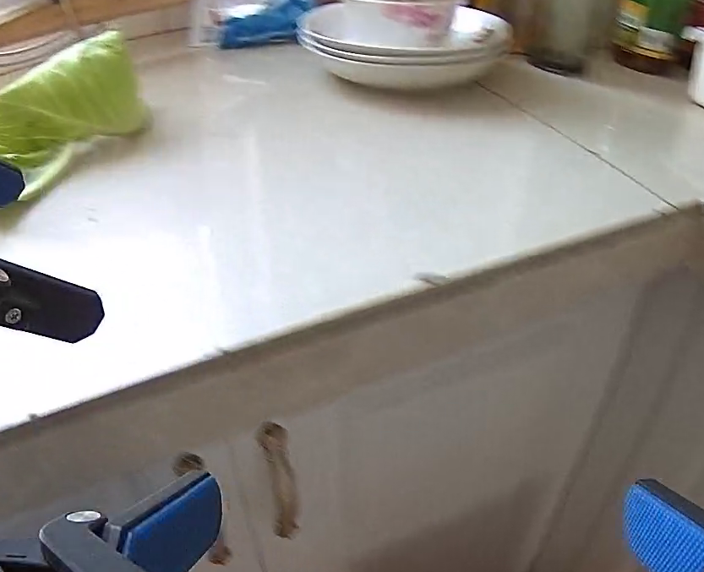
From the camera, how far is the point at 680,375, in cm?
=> 50.1 cm.
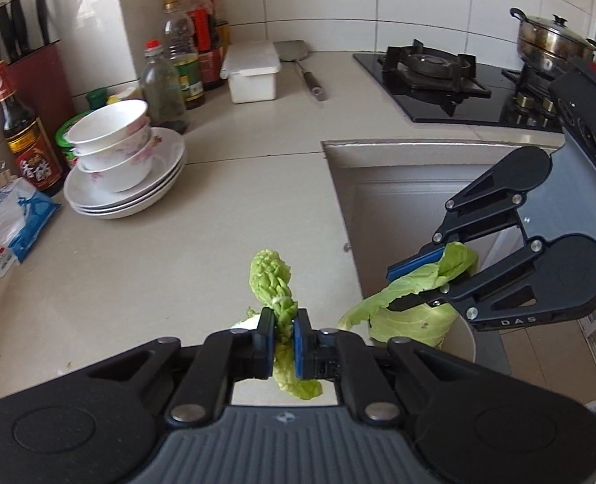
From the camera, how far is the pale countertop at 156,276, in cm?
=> 32.3 cm.
